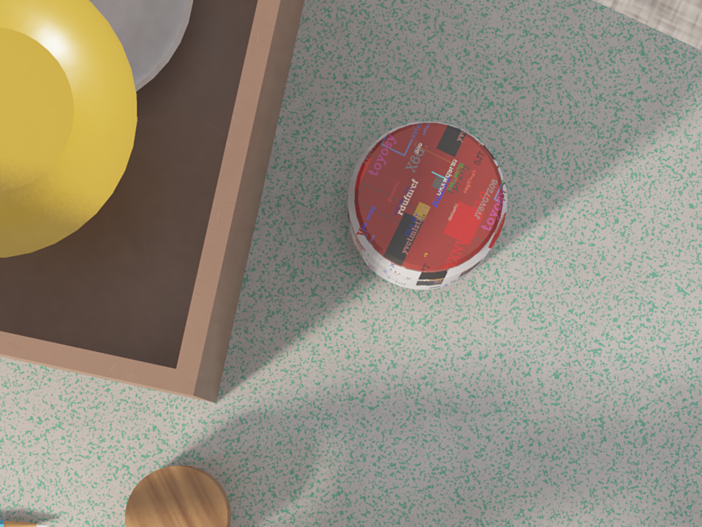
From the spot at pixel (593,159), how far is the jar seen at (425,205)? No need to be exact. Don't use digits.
one hundred forty millimetres
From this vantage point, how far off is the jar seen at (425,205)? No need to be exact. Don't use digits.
one thousand seventy millimetres
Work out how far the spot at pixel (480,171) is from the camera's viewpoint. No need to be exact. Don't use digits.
one thousand seventy-one millimetres
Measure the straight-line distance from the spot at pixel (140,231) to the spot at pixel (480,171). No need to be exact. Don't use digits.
two hundred six millimetres
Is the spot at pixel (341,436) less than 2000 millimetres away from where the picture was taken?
yes
